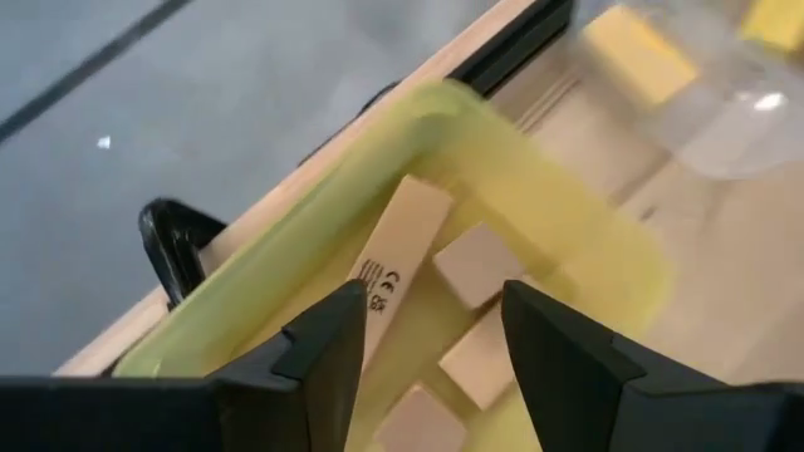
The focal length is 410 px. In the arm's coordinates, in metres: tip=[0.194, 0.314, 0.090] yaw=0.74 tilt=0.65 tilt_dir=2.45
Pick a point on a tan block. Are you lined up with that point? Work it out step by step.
Tan block: pixel (475, 263)
Spot straight below the gripper: (448, 324)
Offset right in the picture ≈ 0.014 m
Offset up in the picture ≈ 0.025 m
Picture right, in the arm's axes = (cos(yaw), sin(yaw)) = (cos(0.74), sin(0.74)) = (0.738, 0.674)
Picture up, in the arm's axes = (-sin(yaw), cos(yaw)) = (-0.674, 0.738)
Move = offset right * picture right + offset up * picture up = 0.014 * (0.738, 0.674) + 0.025 * (-0.674, 0.738) = (-0.007, 0.028) m
Goal = tip + move = (0.194, 0.314) + (-0.007, 0.028) = (0.187, 0.342) m
Distance to move = sqrt((-0.007)^2 + 0.028^2) = 0.029 m
Lined up (within 0.02 m)? 0.029 >= 0.02, so no
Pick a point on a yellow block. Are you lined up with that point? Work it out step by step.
Yellow block: pixel (648, 68)
Spot straight below the gripper: (448, 324)
Offset right in the picture ≈ 0.110 m
Offset up in the picture ≈ 0.128 m
Picture right, in the arm's axes = (cos(yaw), sin(yaw)) = (cos(0.74), sin(0.74)) = (0.738, 0.674)
Picture up, in the arm's axes = (-sin(yaw), cos(yaw)) = (-0.674, 0.738)
Move = offset right * picture right + offset up * picture up = 0.110 * (0.738, 0.674) + 0.128 * (-0.674, 0.738) = (-0.005, 0.169) m
Goal = tip + move = (0.194, 0.314) + (-0.005, 0.169) = (0.189, 0.483) m
Distance to move = sqrt((-0.005)^2 + 0.169^2) = 0.169 m
Lined up (within 0.02 m)? 0.169 >= 0.02, so no
